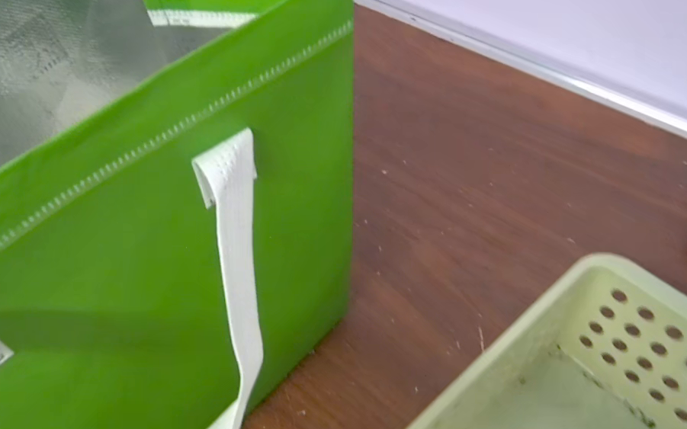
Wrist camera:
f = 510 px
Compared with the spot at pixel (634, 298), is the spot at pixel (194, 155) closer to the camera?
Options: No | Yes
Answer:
Yes
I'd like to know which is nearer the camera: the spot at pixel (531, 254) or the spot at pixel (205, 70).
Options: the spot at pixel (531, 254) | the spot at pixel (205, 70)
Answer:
the spot at pixel (205, 70)
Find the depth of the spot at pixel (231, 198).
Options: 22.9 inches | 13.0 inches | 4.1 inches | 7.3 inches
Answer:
7.3 inches
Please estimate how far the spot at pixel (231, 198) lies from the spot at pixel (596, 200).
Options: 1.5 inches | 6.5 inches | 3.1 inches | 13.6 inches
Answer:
13.6 inches
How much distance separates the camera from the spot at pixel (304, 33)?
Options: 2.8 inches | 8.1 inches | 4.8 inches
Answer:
8.1 inches
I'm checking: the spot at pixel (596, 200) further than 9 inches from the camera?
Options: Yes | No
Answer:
Yes
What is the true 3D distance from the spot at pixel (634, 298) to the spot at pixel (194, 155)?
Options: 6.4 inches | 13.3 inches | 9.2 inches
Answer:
9.2 inches
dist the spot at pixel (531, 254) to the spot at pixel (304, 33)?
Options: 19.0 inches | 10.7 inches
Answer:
10.7 inches
